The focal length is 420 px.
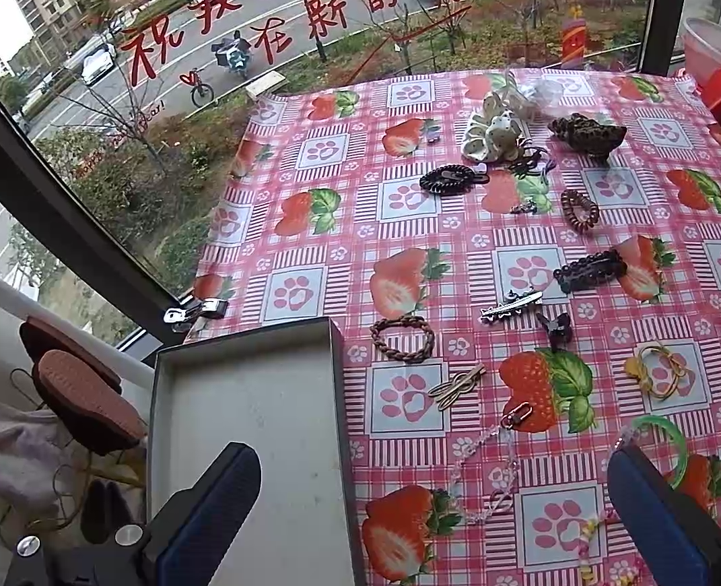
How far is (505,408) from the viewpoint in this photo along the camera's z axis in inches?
13.17

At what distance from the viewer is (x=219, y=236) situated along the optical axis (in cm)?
54.1

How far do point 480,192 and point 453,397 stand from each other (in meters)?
0.25

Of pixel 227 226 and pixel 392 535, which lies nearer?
pixel 392 535

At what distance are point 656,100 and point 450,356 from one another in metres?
0.56

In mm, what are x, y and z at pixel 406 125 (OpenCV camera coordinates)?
(61, -246, 574)

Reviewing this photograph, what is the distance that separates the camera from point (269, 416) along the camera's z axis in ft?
1.27

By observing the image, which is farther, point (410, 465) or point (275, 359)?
point (275, 359)

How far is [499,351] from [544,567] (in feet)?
0.65

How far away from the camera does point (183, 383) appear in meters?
0.43

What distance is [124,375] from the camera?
30.32 inches

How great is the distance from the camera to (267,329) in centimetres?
40.6

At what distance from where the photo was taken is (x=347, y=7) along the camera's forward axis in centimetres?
66.4

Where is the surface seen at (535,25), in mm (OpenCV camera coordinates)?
(407, -698, 835)

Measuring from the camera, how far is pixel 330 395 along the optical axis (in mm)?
382

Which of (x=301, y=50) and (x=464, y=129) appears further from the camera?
(x=301, y=50)

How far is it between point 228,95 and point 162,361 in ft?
1.73

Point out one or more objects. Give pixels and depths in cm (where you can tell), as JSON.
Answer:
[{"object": "yellow cord bracelet", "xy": [659, 369]}, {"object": "clasp", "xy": [497, 467], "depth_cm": 30.9}, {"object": "pastel bead bracelet", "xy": [606, 553]}, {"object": "grey shallow box", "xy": [252, 406], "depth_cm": 39.6}, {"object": "green bangle", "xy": [673, 447]}, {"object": "silver clip", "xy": [511, 306], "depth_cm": 37.5}]
